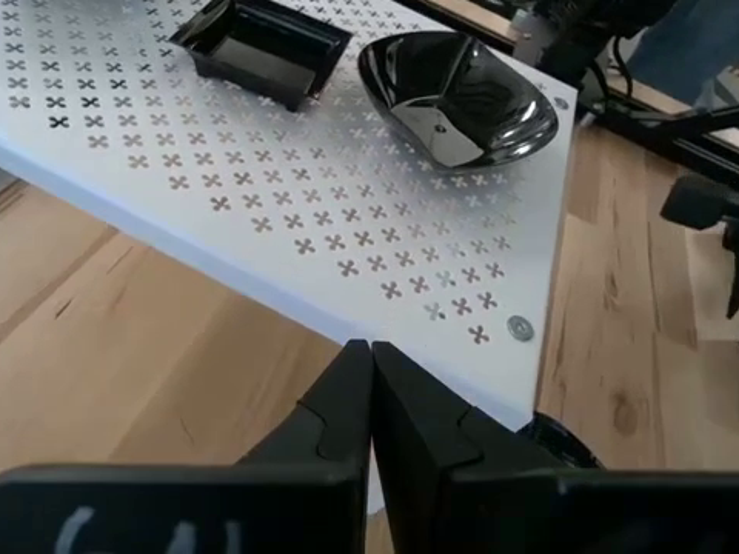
Prompt: Work out which of point [704, 128] and point [153, 73] is closer to the camera.
Response: point [153, 73]

Prompt: Work out which of point [459, 194] and point [367, 26] is closer to the camera.
Response: point [459, 194]

Prompt: Work out which of point [485, 279] and point [393, 327] is closer to the camera.
Response: point [393, 327]

